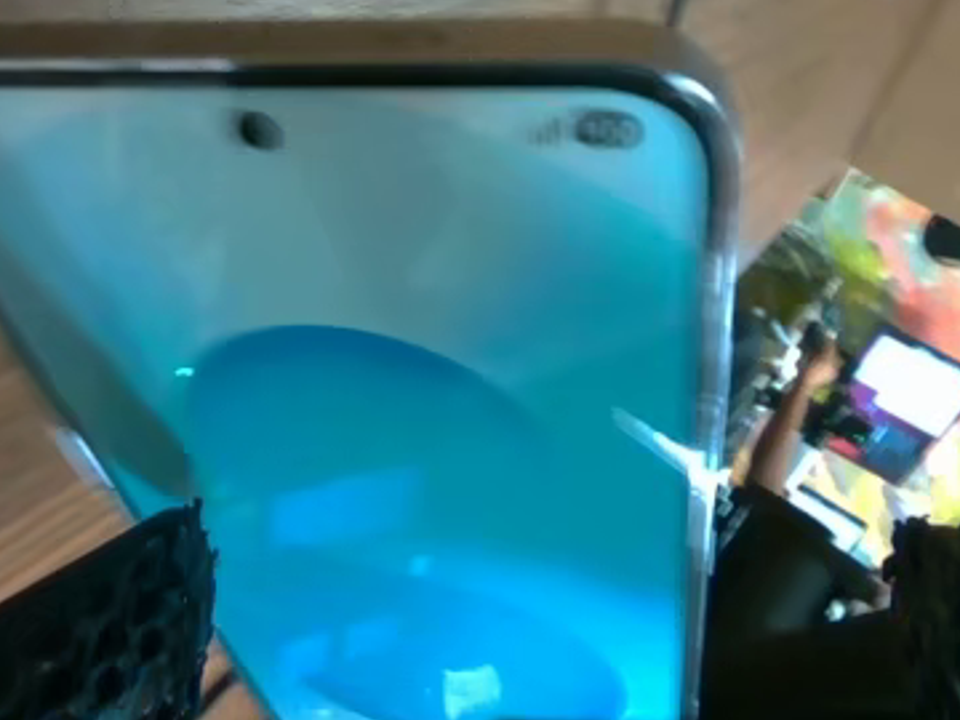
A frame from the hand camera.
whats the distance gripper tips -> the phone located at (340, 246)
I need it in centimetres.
4.4cm
